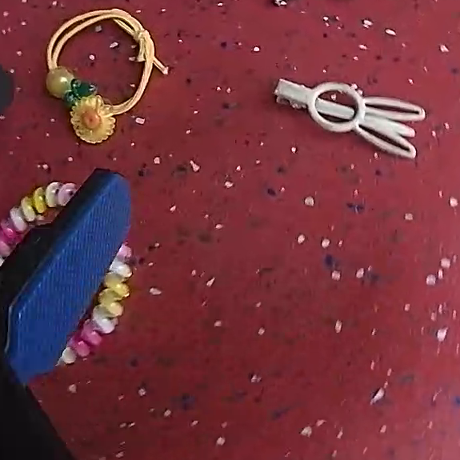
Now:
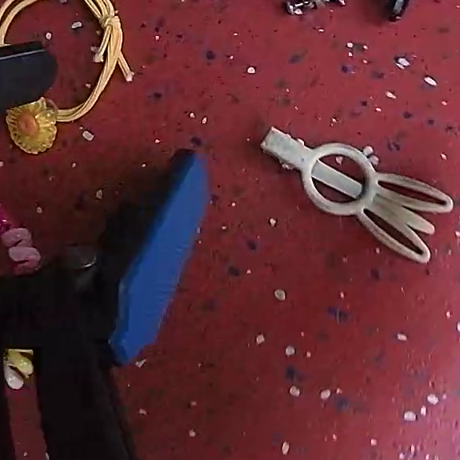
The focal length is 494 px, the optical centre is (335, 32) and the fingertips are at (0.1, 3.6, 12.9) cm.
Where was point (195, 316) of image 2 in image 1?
[248, 232]
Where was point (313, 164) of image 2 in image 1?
[315, 100]
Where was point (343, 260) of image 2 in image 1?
[351, 166]
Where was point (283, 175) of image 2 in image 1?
[295, 114]
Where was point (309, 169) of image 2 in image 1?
[313, 103]
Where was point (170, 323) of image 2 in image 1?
[229, 241]
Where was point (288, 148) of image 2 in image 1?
[295, 91]
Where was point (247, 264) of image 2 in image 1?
[281, 184]
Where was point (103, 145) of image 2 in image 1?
[154, 124]
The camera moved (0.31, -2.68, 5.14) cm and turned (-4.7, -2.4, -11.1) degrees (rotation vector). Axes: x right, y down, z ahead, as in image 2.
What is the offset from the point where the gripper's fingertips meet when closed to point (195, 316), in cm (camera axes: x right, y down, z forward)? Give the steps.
Match in image 1: (248, 232)
Lens distortion: too large to triangulate
Depth by eye ≈ 11.3 cm
Right of the camera ≈ -3.8 cm
Down from the camera ≈ 7.6 cm
Offset = (right, down, depth) − fingertips = (-3.8, 7.6, 11.3) − (0.1, 3.6, 12.9) = (-3.9, 4.0, -1.6) cm
Between the fingers? no
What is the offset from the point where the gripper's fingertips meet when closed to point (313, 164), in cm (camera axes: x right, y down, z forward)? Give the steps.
Match in image 1: (315, 100)
Lens distortion: small
Corrected for the turn = (315, 100) rotated by (4.7, 2.4, 11.1) degrees = (327, 56)
Shift in y = 56 − 164 = -108 px
Pixels from centre = 56 − 32 = 24 px
Depth = (focal length × move down − pixels from centre × move ahead) ÷ shift = (494 × (-2.68) − 24 × 5.14) ÷ (-108) = (-1323.92 − 123.36) ÷ (-108) = -1447.28 ÷ (-108) = 13.4 cm
Right of the camera = (x − centre x) × depth ÷ focal length = (313 − 335) × 13.4 ÷ 494 = -0.6 cm
Down from the camera = (y − centre y) × depth ÷ focal length = (164 − 32) × 13.4 ÷ 494 = 3.6 cm
Offset = (right, down, depth) − fingertips = (-0.6, 3.6, 13.4) − (0.1, 3.6, 12.9) = (-0.7, 0.0, 0.5) cm
Between the fingers? yes
